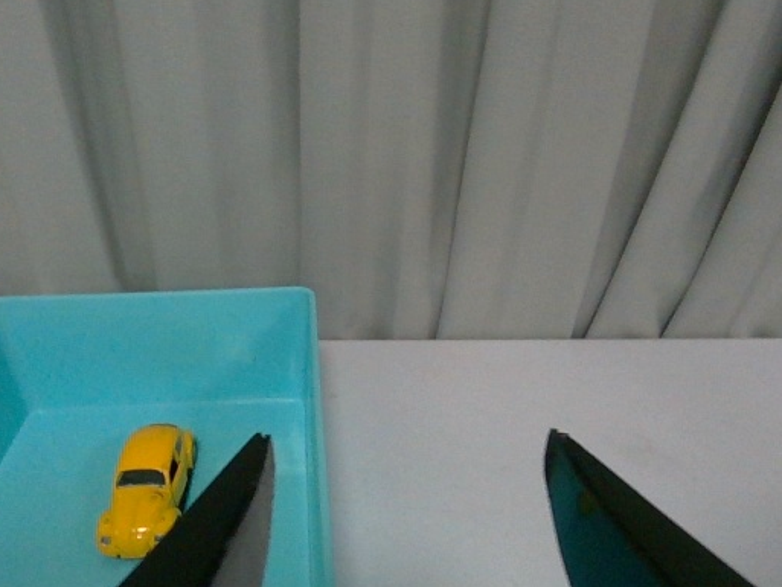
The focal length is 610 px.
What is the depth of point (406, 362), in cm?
55.9
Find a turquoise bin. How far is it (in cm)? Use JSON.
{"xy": [287, 311], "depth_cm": 46.0}
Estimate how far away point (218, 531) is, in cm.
7.5
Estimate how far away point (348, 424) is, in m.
0.484
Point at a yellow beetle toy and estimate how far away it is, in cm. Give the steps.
Pixel: (144, 491)
Edges: (125, 559), (171, 424)
Apparent size = √((171 − 125)² + (559 − 424)²) = 143 px
Actual size ≈ 9.0 cm
Depth = focal length × actual size / apparent size = 610 × 9.0 / 143 = 38.4 cm
